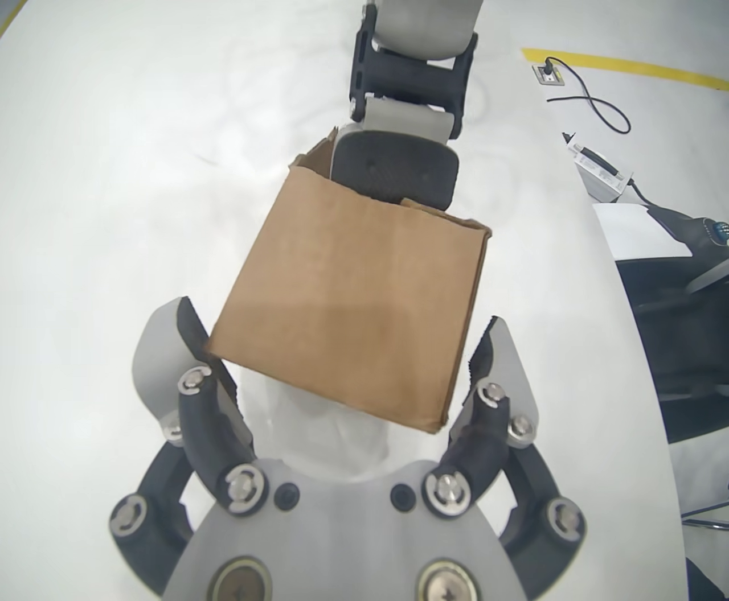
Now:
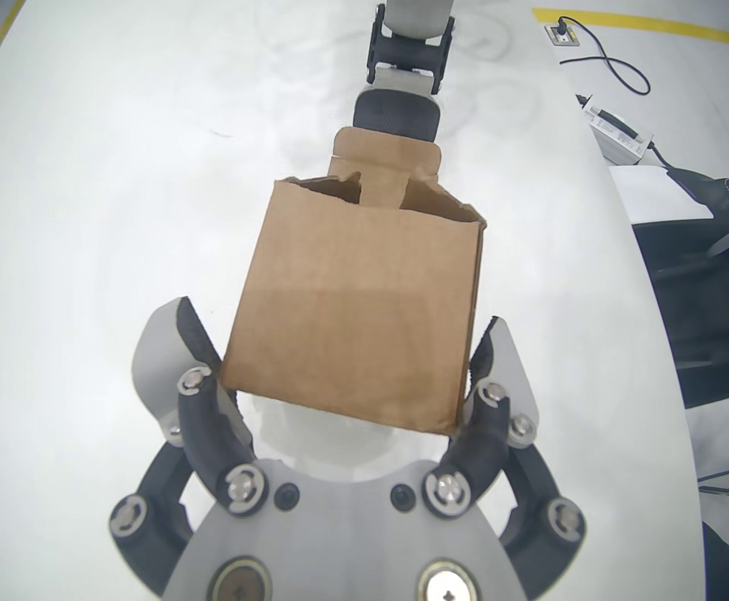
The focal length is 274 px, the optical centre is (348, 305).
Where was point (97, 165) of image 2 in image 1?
[77, 185]
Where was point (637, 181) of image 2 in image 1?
[619, 219]
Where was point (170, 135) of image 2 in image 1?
[157, 159]
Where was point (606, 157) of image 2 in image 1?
[590, 194]
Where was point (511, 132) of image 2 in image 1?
[502, 174]
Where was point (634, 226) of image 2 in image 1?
[617, 262]
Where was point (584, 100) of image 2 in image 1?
[568, 137]
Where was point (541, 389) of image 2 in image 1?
hidden
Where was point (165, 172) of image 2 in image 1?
[148, 196]
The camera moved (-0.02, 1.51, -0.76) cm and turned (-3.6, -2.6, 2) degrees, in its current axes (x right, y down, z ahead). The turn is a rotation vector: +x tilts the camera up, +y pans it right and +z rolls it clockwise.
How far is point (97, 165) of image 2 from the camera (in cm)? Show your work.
In image 1: (77, 185)
Lens distortion: too large to triangulate
Depth by eye ≈ 20.3 cm
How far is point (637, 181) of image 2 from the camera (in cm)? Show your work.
In image 1: (619, 219)
Lens distortion: too large to triangulate
Depth by eye ≈ 47.4 cm
